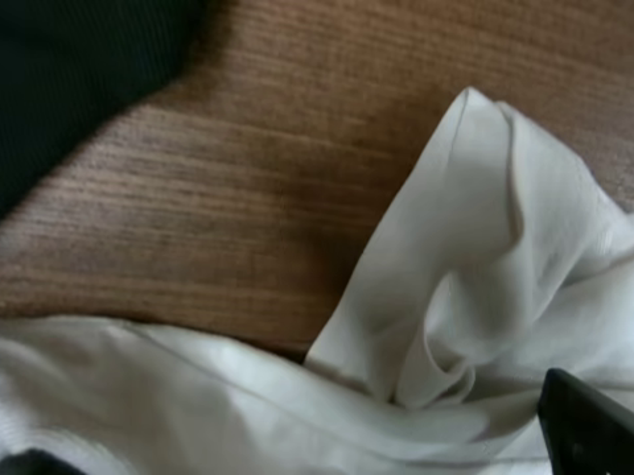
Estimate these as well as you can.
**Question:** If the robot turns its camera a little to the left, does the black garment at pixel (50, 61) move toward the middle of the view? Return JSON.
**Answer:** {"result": "yes"}

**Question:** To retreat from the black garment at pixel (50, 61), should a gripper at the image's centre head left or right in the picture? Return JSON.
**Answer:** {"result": "right"}

